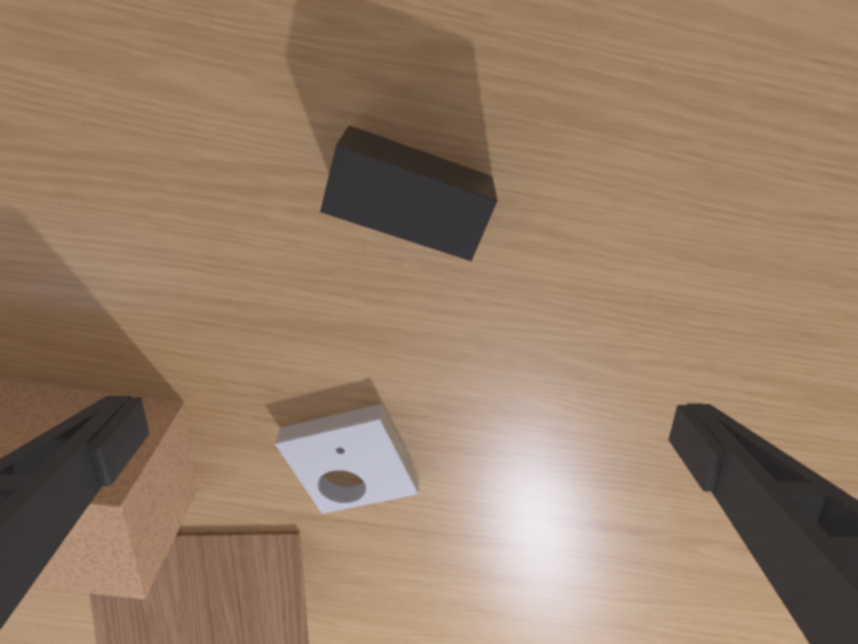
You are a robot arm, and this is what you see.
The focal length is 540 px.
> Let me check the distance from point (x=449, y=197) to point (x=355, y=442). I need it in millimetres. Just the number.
171
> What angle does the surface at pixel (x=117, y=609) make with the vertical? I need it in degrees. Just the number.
65
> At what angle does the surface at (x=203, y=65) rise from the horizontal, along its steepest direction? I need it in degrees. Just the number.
0
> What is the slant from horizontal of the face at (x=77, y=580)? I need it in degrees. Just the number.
0
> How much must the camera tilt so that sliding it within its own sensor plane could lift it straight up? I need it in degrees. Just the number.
57
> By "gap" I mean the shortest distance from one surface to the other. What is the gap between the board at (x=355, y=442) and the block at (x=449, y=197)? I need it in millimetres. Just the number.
122
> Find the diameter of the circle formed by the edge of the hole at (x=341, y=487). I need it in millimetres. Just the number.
32
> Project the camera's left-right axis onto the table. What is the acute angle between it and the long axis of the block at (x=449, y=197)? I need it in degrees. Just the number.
19
